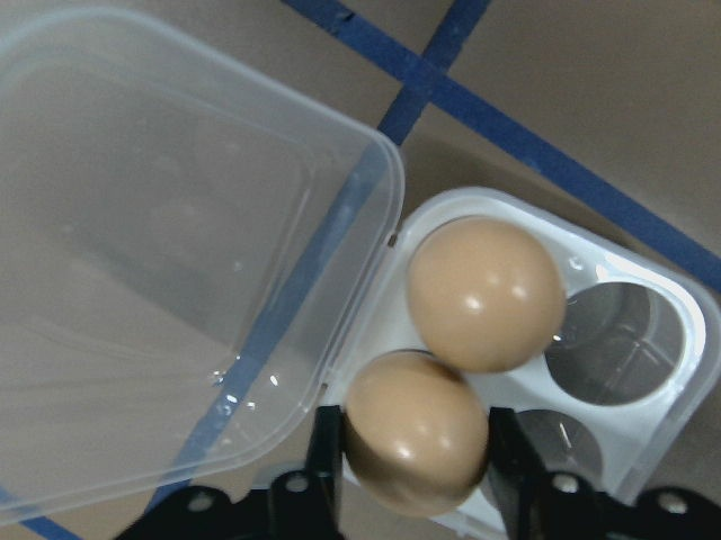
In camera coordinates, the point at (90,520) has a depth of 21.6 cm.
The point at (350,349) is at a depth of 16.3 cm.
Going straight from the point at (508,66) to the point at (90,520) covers 23.9 cm.
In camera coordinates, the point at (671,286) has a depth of 15.2 cm.
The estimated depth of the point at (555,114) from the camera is 17.2 cm.
